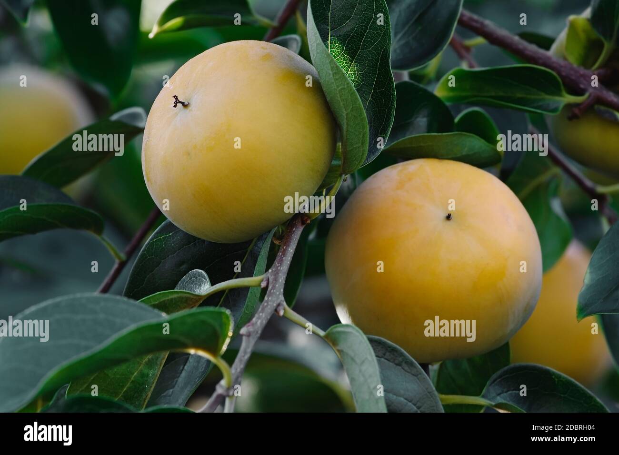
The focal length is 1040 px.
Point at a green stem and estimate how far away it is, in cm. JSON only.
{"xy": [234, 284], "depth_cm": 35.3}
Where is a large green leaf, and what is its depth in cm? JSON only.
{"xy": [507, 88], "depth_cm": 44.2}
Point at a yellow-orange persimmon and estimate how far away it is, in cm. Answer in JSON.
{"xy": [435, 259], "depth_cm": 35.9}
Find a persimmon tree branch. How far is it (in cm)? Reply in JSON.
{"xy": [263, 312], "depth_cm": 33.9}
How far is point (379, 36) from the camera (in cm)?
36.2
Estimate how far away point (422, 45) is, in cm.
45.0
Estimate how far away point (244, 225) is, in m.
0.355
